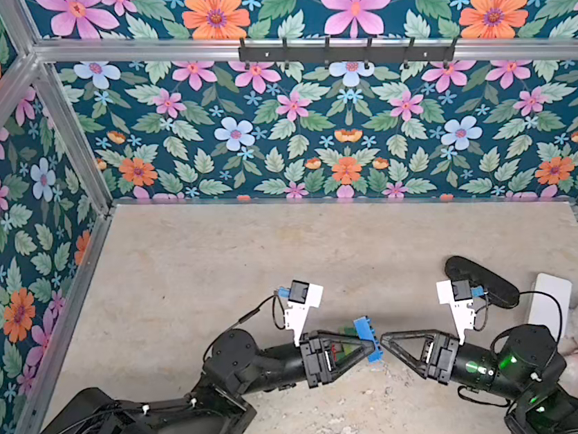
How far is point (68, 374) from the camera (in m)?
0.95
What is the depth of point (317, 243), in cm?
114.7
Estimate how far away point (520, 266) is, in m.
1.10
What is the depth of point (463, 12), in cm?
91.0
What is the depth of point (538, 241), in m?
1.15
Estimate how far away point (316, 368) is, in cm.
68.1
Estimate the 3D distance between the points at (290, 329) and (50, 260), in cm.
62.3
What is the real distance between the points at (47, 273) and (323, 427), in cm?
65.0
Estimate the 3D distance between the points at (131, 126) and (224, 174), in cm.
22.8
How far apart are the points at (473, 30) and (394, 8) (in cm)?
16.1
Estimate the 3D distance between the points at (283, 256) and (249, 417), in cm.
48.9
